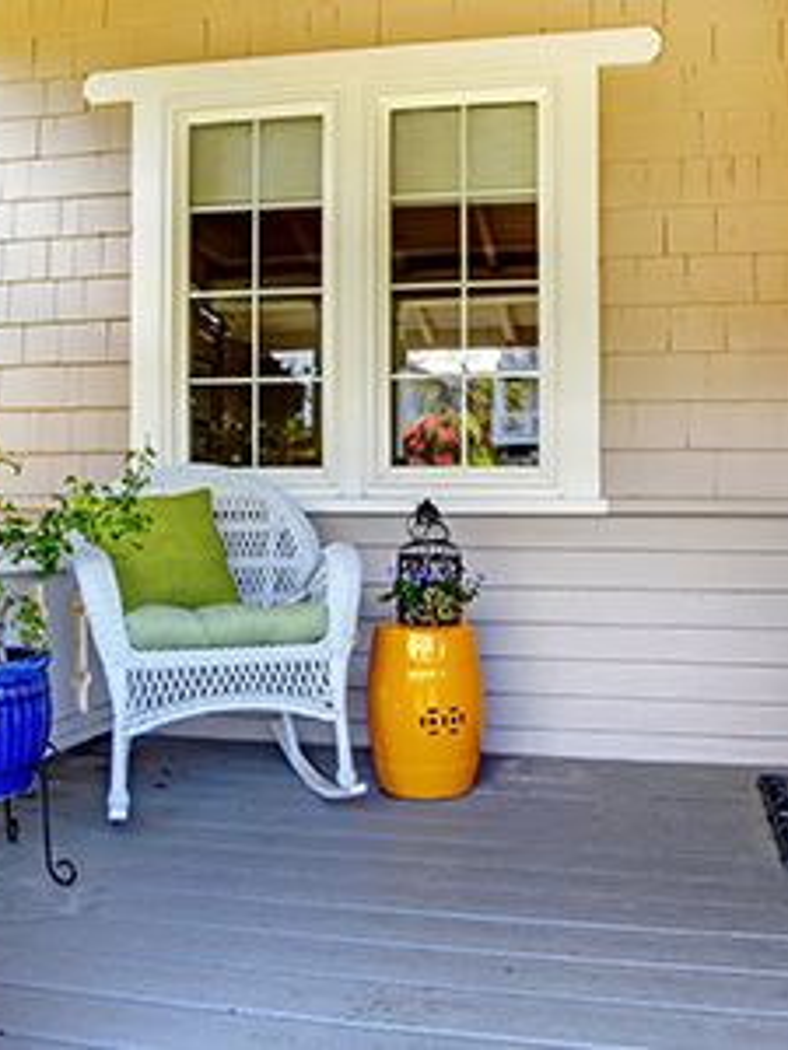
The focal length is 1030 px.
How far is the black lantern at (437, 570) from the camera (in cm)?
293.6
